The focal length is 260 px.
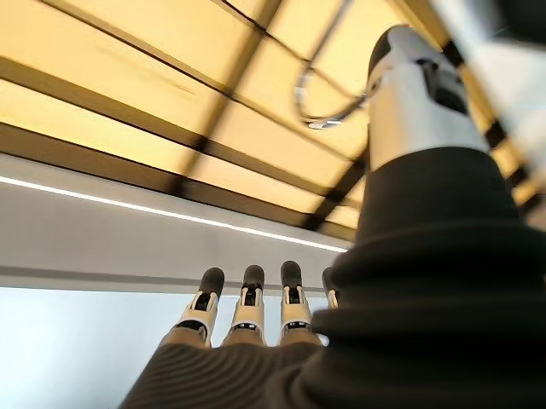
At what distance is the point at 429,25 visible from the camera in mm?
693

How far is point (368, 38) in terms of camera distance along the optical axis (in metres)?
0.657
